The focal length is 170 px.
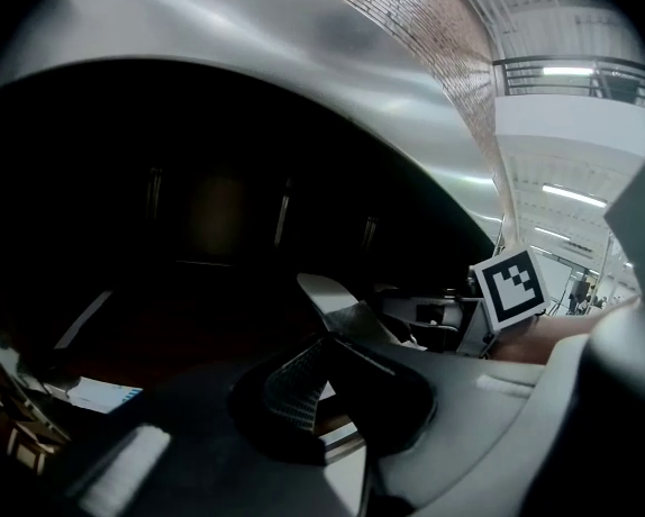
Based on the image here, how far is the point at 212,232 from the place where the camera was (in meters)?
0.411

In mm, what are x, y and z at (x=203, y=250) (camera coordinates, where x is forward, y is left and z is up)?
(412, 327, 22)

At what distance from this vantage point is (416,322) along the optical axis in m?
0.178

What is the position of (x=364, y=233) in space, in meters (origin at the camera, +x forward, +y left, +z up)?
(0.655, -0.167, 0.100)

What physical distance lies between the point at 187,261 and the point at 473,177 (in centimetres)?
60.7

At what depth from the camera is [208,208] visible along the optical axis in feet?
1.271

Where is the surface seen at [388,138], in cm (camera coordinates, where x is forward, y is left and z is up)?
(7.5, -3.5, 6.4)

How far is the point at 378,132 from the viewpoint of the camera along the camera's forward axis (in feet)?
0.234

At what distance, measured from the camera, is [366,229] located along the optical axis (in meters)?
0.654

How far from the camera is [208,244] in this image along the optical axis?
0.415m

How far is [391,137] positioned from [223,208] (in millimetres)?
452

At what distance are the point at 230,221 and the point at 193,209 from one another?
0.105 meters

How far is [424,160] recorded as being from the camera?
0.304 ft

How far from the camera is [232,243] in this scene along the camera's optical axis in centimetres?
44.5

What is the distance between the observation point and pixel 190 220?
1.225 ft
